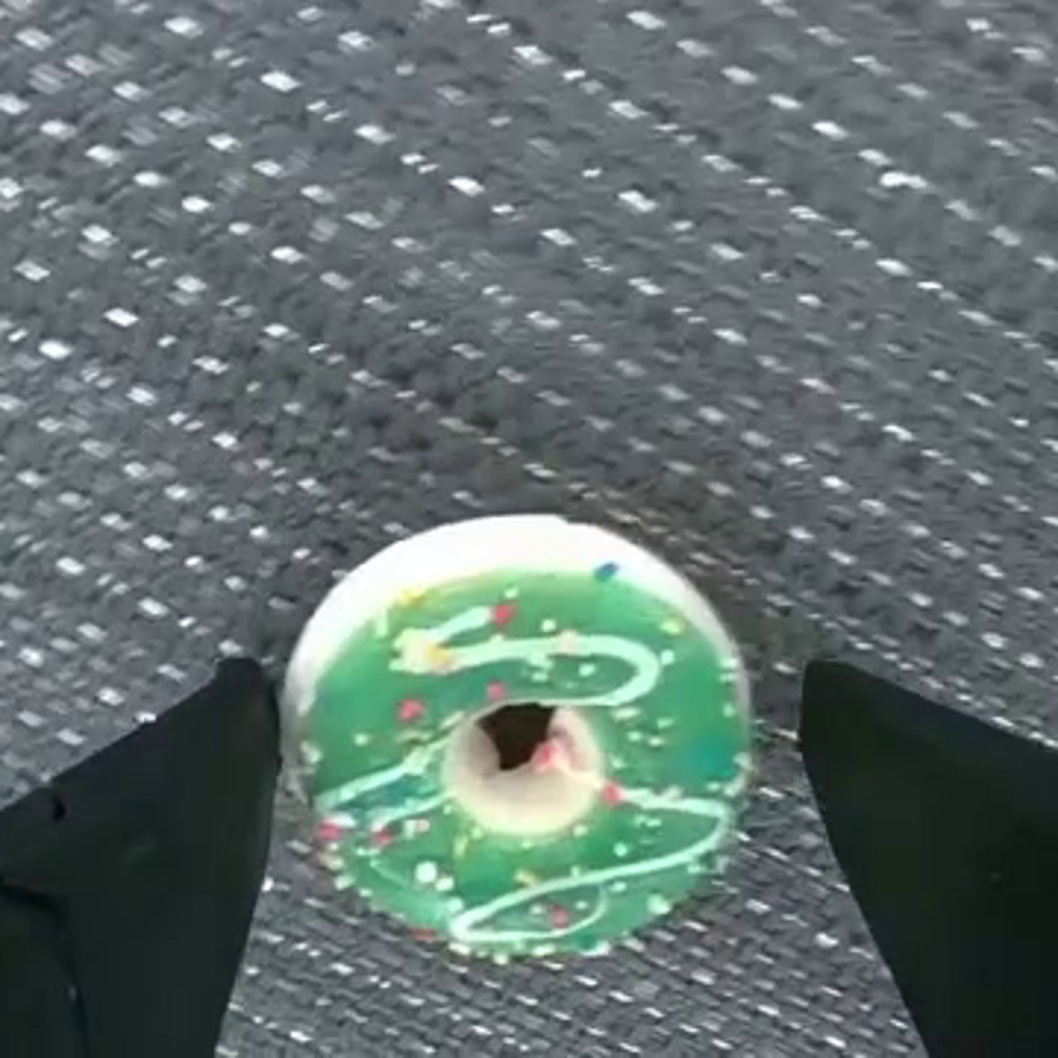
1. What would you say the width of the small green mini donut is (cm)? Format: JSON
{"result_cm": 4}
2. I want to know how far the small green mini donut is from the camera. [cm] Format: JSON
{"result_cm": 9}
